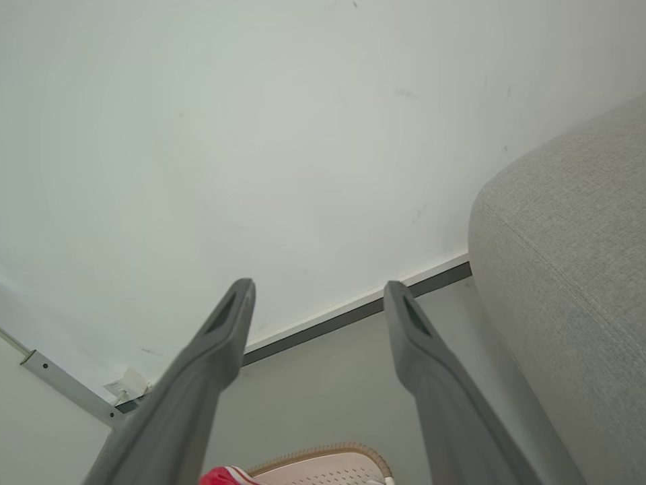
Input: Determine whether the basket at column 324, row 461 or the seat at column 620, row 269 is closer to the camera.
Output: Pretty sure it's the seat.
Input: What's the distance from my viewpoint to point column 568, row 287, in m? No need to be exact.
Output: Maybe 0.26 metres.
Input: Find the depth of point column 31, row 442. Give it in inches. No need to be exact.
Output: Approximately 27 inches.
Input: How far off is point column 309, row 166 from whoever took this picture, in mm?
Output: It's about 670 millimetres away.
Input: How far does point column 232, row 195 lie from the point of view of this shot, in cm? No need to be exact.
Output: Point column 232, row 195 sits about 70 centimetres away.
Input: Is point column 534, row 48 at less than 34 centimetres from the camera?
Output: No.
